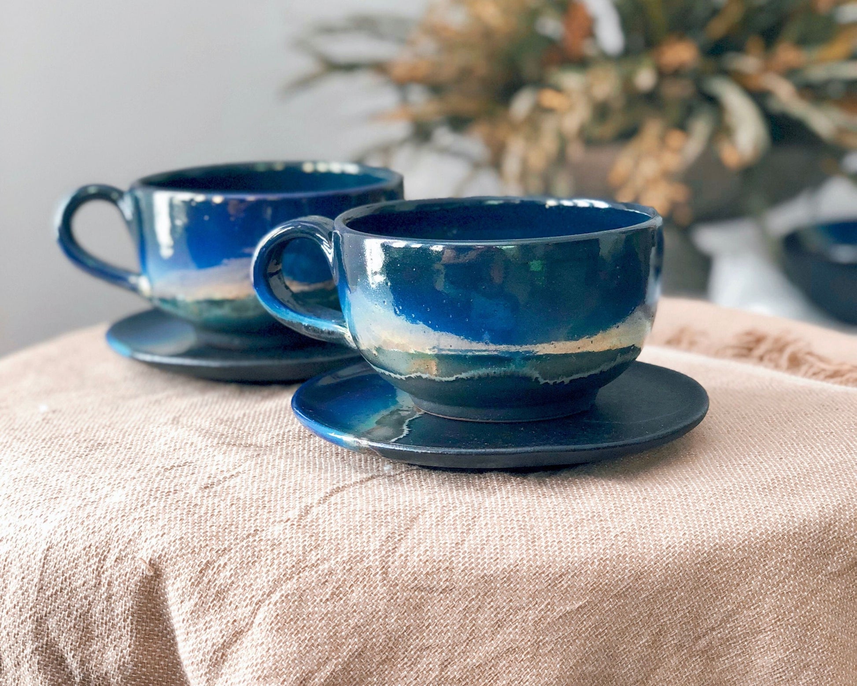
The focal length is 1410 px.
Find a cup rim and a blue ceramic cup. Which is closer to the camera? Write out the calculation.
Cup rim: pixel (499, 201), depth: about 55.7 cm
Blue ceramic cup: pixel (482, 297), depth: about 46.7 cm
Comparison: 46.7 < 55.7
Closer to the camera: blue ceramic cup
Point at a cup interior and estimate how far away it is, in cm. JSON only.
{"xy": [493, 219], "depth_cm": 56.0}
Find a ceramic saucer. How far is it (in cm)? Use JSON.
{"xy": [500, 444], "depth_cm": 47.2}
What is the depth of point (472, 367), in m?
0.478
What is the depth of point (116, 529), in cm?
45.9
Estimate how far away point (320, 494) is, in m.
0.472
